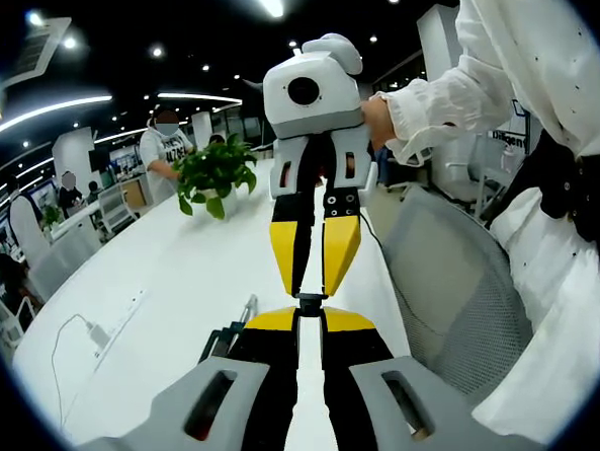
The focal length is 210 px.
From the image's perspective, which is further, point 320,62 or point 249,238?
point 249,238

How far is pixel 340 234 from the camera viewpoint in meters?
0.124

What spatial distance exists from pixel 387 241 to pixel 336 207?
378 millimetres

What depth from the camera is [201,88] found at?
405.8 centimetres

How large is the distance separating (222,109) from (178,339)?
599.9 cm

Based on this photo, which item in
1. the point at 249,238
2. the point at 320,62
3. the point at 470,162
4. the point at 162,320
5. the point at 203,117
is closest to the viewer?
the point at 320,62

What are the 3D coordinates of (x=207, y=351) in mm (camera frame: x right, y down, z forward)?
(-152, 208, 284)

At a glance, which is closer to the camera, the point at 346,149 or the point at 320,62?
the point at 320,62

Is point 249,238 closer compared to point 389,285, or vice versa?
point 389,285

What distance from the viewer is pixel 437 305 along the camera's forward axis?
0.868 ft

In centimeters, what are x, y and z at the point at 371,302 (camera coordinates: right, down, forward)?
(12.7, 13.8, 34.9)

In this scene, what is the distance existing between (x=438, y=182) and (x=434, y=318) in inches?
97.53

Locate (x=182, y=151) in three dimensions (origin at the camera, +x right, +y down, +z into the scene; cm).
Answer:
(-91.3, -56.3, 140.4)

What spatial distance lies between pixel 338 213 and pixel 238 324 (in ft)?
0.829

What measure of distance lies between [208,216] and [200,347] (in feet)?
2.090

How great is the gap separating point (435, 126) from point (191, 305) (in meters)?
0.528

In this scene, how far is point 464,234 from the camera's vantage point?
0.843ft

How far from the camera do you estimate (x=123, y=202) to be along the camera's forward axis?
2.241 meters

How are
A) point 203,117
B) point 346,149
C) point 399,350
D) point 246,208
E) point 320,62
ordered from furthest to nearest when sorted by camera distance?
1. point 203,117
2. point 246,208
3. point 399,350
4. point 346,149
5. point 320,62

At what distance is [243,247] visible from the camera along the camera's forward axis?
58.2 cm

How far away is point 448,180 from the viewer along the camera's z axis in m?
1.916

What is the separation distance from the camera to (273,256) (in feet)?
1.716

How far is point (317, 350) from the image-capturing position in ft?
0.923
